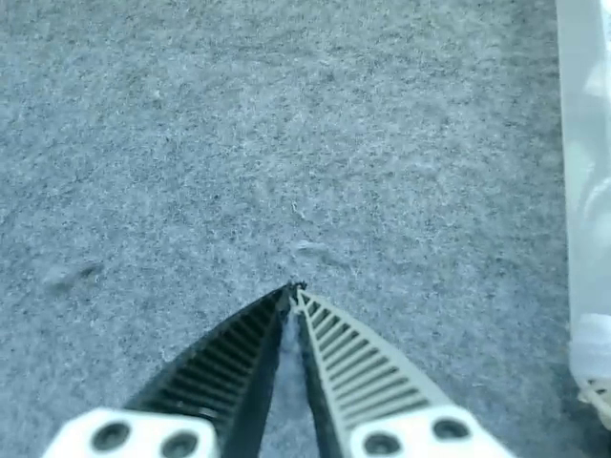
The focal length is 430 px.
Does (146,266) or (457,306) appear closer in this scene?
(457,306)

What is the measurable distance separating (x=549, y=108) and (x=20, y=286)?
0.254 metres

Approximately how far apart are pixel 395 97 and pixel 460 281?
0.085 m

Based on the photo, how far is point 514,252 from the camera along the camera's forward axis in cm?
16.5

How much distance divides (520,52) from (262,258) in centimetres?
14.2

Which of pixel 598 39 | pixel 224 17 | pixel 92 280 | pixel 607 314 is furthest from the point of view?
pixel 224 17

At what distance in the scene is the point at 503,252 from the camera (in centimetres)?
16.5

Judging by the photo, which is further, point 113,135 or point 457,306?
point 113,135

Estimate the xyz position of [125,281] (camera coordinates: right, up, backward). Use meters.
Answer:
(-0.083, -0.025, -0.200)

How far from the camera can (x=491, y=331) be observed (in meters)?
0.159

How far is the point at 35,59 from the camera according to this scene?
25.3cm

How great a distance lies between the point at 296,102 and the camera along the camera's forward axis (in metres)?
0.204

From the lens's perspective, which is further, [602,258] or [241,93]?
[241,93]

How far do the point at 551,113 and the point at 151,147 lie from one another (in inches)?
7.14

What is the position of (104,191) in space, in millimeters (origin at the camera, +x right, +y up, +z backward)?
(-100, 18, -217)

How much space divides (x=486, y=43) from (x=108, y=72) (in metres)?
0.193

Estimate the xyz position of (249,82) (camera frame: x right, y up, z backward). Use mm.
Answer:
(-27, 72, -213)

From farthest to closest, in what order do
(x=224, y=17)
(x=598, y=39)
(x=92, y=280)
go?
(x=224, y=17)
(x=92, y=280)
(x=598, y=39)

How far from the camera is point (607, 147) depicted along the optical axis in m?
0.166

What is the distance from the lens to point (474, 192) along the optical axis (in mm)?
174

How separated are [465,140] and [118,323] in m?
0.171

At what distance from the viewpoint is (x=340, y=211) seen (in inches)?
7.28

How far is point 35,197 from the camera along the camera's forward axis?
0.226 m
